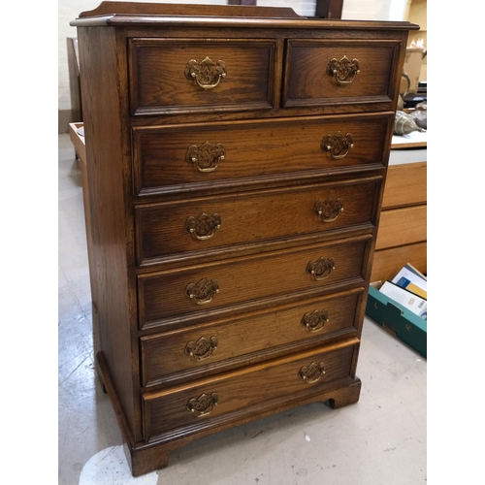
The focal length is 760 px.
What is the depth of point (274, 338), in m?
2.286
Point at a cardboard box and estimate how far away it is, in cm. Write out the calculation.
Pixel: (398, 320)
Endpoints: (369, 296), (426, 345)
Apparent size = √((426 - 369)² + (345 - 296)²) = 75 px
True size ≈ 27.9 cm
Depth = focal length · true size / apparent size = 760 · 27.9 / 75 = 282.7 cm
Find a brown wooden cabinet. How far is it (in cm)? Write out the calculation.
Pixel: (402, 214)
Endpoints: (392, 278), (411, 148)
Apparent size = √((411 - 392)² + (278 - 148)²) = 131 px
True size ≈ 50.9 cm
Depth = focal length · true size / apparent size = 760 · 50.9 / 131 = 295.3 cm
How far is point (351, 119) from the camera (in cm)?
212.2
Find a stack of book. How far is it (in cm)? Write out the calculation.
Pixel: (408, 290)
Endpoints: (396, 274), (426, 319)
Apparent size = √((426 - 396)² + (319 - 274)²) = 54 px
True size ≈ 20.8 cm
Depth = focal length · true size / apparent size = 760 · 20.8 / 54 = 292.7 cm
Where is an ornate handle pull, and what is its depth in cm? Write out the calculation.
Pixel: (206, 72)
Endpoints: (185, 70), (226, 74)
Apparent size = √((226 - 185)² + (74 - 70)²) = 41 px
True size ≈ 10.3 cm
Depth = focal length · true size / apparent size = 760 · 10.3 / 41 = 190.9 cm
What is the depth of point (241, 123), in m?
1.996
